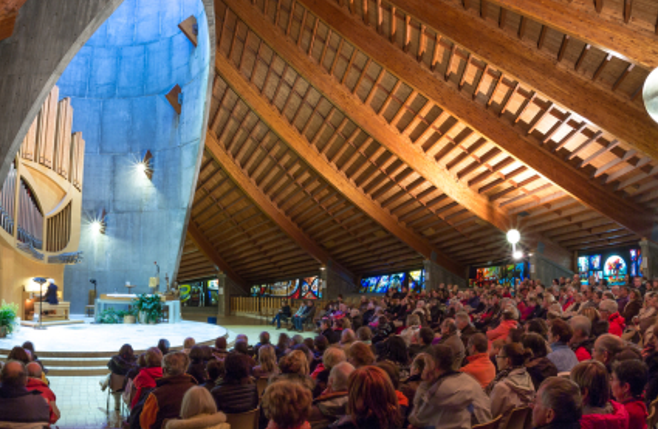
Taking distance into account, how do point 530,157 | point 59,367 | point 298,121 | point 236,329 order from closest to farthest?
point 59,367
point 530,157
point 298,121
point 236,329

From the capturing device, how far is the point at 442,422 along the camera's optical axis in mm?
4073

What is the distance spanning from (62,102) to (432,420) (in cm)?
1488

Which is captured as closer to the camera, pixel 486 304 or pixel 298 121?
pixel 486 304

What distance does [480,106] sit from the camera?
506 inches

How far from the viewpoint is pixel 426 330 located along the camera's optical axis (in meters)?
6.25

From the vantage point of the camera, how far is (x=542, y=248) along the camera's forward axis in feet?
55.6

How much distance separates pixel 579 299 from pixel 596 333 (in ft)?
14.7

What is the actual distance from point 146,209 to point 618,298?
42.1ft

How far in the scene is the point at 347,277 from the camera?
23.4 metres

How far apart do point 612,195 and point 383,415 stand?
11474 mm

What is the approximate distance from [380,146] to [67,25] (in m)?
8.57

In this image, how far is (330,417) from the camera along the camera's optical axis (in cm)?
413

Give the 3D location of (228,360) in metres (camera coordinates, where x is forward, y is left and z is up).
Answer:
(4.37, 0.68, -0.97)

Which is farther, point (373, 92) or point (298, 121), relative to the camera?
point (298, 121)

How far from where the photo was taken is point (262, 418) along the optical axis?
487 cm

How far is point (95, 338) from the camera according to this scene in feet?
38.7

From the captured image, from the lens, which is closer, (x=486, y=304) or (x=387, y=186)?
(x=486, y=304)

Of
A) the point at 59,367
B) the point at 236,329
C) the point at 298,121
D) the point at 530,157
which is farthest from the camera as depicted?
the point at 236,329

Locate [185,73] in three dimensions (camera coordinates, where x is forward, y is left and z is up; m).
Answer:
(18.66, 4.14, 4.04)

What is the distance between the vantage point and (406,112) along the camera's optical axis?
1459 centimetres

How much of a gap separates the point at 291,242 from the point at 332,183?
17.1 ft

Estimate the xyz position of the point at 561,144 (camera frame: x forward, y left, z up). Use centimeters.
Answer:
(1281, -416, 127)
